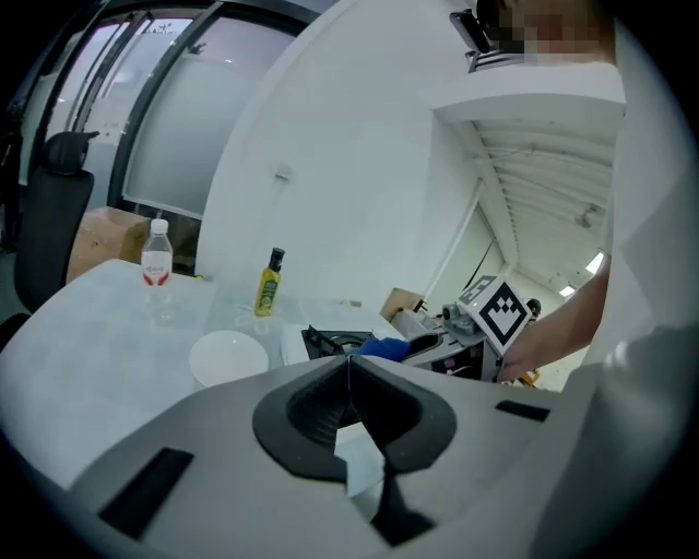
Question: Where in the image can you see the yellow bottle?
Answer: (269, 282)

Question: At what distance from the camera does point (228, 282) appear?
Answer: 0.974m

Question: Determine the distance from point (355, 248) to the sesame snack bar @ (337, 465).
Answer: Sesame snack bar not visible

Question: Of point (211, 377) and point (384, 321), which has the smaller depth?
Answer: Point (211, 377)

